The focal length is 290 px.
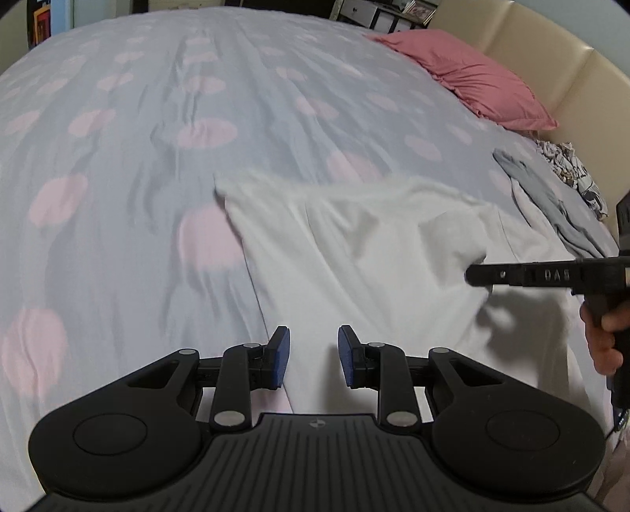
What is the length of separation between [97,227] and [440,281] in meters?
0.320

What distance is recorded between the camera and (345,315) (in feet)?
0.733

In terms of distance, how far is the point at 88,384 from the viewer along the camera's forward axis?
0.138 metres

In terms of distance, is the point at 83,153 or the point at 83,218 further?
the point at 83,153

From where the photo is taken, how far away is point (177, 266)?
0.676 feet

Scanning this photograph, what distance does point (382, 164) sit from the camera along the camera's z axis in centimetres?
36.5

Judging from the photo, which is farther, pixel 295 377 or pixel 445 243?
pixel 445 243

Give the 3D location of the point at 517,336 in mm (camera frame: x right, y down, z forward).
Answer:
(214, 78, 255)

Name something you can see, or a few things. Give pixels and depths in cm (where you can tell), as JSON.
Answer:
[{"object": "white garment", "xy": [354, 252], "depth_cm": 26.2}, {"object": "grey garment", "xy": [551, 201], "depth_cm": 45.1}, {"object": "cream headboard", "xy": [571, 67]}, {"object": "pink pillow", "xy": [473, 79], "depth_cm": 73.2}]

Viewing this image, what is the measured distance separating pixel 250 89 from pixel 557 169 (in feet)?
3.163

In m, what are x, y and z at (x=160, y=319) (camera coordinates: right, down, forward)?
(-0.109, 0.039, 0.181)

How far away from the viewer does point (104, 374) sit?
0.146 m

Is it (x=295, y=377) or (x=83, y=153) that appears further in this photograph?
(x=83, y=153)

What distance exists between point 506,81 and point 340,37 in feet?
1.978

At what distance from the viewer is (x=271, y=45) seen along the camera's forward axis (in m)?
0.574

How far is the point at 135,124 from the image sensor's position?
28.7cm

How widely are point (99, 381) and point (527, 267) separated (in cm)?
32.3

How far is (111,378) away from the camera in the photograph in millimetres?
147
